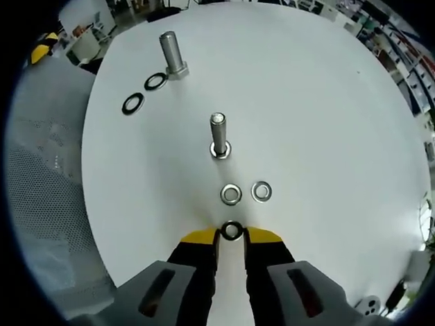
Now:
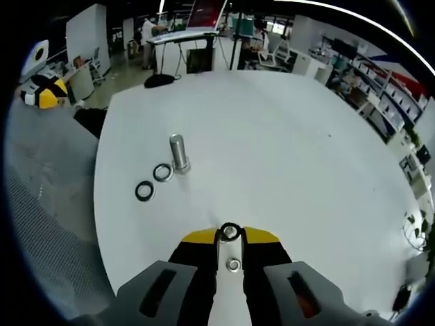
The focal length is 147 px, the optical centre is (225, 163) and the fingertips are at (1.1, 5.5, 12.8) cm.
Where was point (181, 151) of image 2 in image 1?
[175, 50]
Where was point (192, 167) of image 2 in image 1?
[190, 74]
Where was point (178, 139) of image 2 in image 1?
[170, 33]
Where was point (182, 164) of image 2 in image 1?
[177, 66]
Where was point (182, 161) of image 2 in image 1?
[177, 63]
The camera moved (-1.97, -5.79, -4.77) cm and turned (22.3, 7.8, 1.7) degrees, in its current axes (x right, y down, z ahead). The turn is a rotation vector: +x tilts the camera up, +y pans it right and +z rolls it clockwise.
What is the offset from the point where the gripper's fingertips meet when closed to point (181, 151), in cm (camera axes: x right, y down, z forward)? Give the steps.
In image 1: (175, 50)
Lens distortion: too large to triangulate
Depth by eye ≈ 20.0 cm
Right of the camera ≈ -6.2 cm
Down from the camera ≈ -1.7 cm
Offset = (right, down, depth) − fingertips = (-6.2, -1.7, 20.0) − (1.1, 5.5, 12.8) = (-7.3, -7.2, 7.2) cm
Is that point where the fingertips would close? no
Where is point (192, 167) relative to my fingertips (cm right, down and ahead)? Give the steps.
In image 1: (190, 74)
Lens distortion: too large to triangulate
Depth by eye ≈ 24.3 cm
Right of the camera = (x − centre x) × depth / focal length = (192 − 225) × 24.3 / 147 = -5.5 cm
Down from the camera = (y − centre y) × depth / focal length = (167 − 163) × 24.3 / 147 = 0.7 cm
Offset = (right, down, depth) − fingertips = (-5.5, 0.7, 24.3) − (1.1, 5.5, 12.8) = (-6.6, -4.8, 11.5) cm
Is that point where the fingertips would close? no
